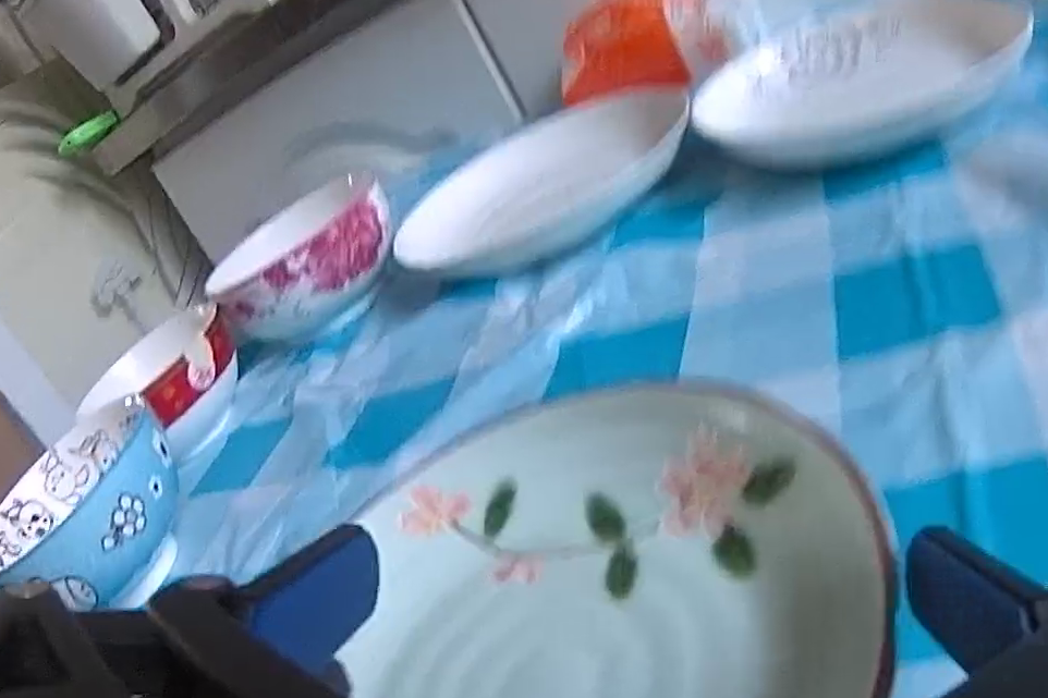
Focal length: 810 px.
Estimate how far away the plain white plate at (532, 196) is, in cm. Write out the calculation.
True size ≈ 17.8 cm
Opposite edges: (411, 269), (689, 103)
Apparent size = √((689 − 411)² + (269 − 103)²) = 324 px
Depth = focal length × true size / apparent size = 810 × 17.8 / 324 = 44.5 cm
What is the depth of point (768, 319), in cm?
28.6
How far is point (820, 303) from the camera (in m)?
0.278
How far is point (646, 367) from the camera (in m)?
0.294
